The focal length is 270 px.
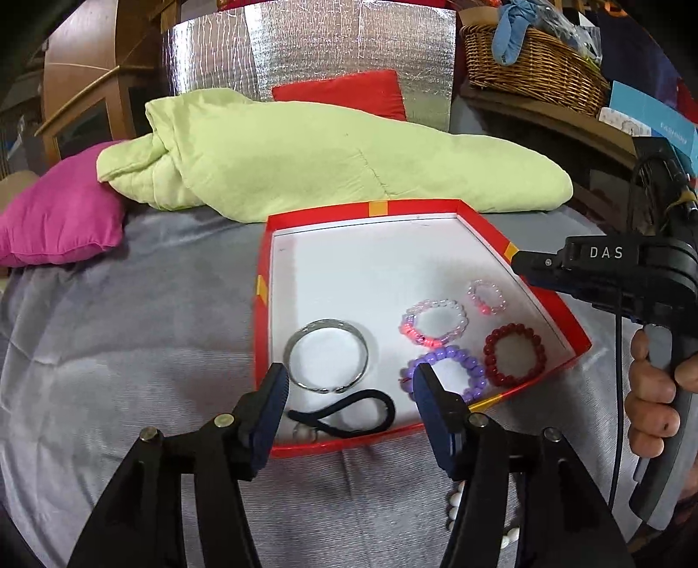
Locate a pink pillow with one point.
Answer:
[61, 213]

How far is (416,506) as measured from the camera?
0.123 meters

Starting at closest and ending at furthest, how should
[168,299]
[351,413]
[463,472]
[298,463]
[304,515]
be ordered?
1. [463,472]
2. [304,515]
3. [298,463]
4. [351,413]
5. [168,299]

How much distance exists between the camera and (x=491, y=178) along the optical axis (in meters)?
0.350

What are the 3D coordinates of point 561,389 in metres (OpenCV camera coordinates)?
(0.180, 0.076, 0.164)

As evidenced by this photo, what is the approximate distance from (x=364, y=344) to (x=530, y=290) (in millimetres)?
187

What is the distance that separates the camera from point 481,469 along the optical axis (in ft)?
0.176

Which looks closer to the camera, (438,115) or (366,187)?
(366,187)

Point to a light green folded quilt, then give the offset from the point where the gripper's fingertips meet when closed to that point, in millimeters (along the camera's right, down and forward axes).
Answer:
(323,153), offset (-33, -230, 188)

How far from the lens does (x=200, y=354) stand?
20.6 centimetres

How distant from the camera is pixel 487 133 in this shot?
844 mm

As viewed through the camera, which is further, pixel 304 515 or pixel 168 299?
pixel 168 299

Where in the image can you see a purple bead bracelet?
[454, 362]

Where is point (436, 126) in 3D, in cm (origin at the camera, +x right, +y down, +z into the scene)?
(31.9, -63.4, 79.2)

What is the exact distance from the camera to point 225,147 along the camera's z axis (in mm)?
285

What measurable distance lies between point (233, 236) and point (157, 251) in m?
0.149

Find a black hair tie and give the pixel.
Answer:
(349, 413)

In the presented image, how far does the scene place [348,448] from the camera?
0.153 meters

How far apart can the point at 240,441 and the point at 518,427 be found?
0.602 ft

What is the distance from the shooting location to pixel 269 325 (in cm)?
22.3

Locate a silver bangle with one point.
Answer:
(326,355)

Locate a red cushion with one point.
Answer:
(345, 91)

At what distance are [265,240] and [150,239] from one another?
0.267 metres
